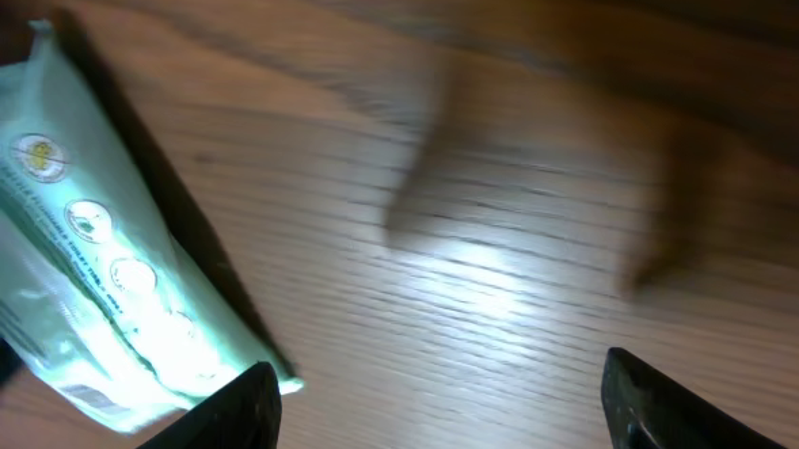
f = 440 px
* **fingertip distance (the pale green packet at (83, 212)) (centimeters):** 10.7
